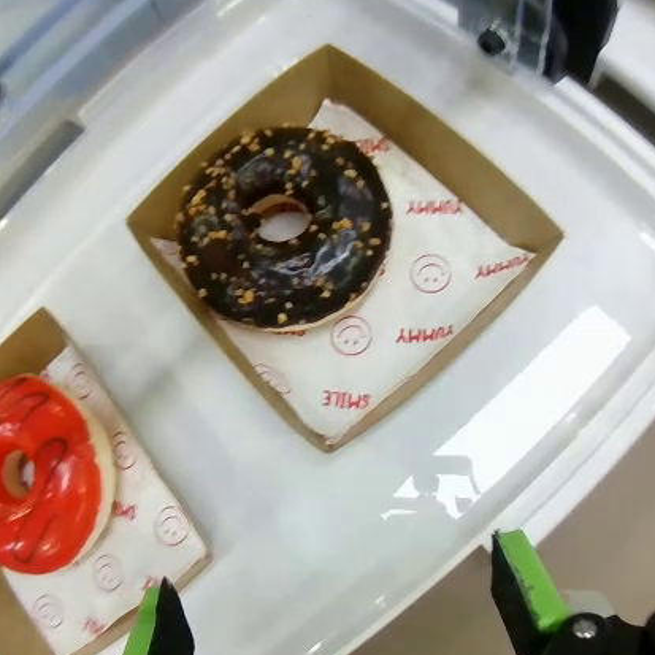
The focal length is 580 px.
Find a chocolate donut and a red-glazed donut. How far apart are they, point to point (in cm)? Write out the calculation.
Chocolate donut: at (257, 281), depth ≈ 23.0 cm
Red-glazed donut: at (35, 530), depth ≈ 22.0 cm
Gap in the image plane ≈ 13.7 cm
Depth gap = 23.0 - 22.0 = 1.0 cm
Distance = sqrt(gap in the image plane^2 + depth gap^2) = sqrt(13.7^2 + 1.0^2) = 13.7 cm
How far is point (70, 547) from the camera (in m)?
0.222
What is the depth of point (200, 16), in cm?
27.7
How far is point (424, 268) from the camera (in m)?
0.241
